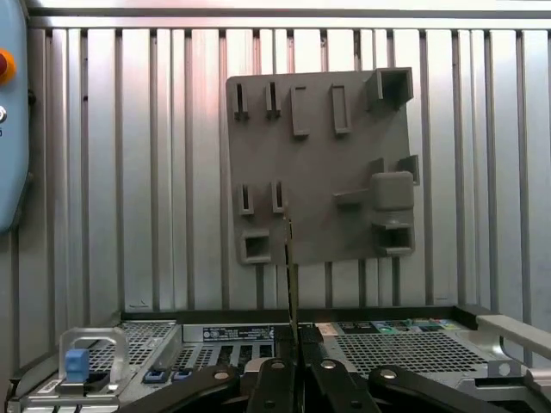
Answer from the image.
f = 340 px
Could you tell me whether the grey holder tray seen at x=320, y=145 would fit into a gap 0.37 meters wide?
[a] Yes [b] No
a
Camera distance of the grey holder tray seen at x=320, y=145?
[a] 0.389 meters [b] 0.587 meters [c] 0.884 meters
a
